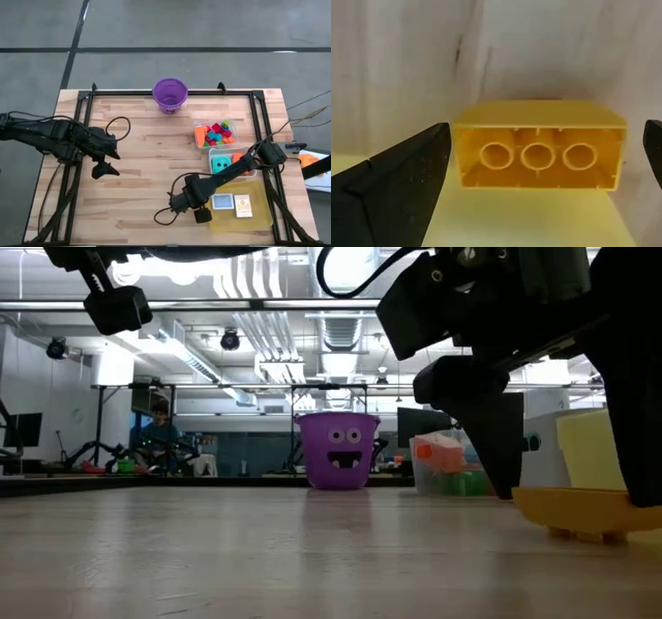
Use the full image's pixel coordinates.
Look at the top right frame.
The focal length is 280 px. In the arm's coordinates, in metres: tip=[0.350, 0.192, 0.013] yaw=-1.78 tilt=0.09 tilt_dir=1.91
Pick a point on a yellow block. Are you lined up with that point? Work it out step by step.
Yellow block: at (538, 146)
Where the gripper would land: (555, 138)
Offset right in the image ~ -0.007 m
Offset up in the image ~ -0.002 m
Image right, in the arm's axes = (cos(yaw), sin(yaw)) = (cos(-1.78), sin(-1.78)) = (-0.208, -0.978)
Image up, in the arm's axes = (-sin(yaw), cos(yaw)) = (0.978, -0.208)
Move = offset right * image right + offset up * image up = -0.007 * (-0.208, -0.978) + (-0.002) * (0.978, -0.208) = (0.000, 0.007) m
Goal = tip + move = (0.350, 0.192) + (0.000, 0.007) = (0.350, 0.199) m
Length of the move = sqrt(0.000**2 + 0.007**2) = 0.007 m
Lined up (within 0.02 m)? 0.007 < 0.02, so yes
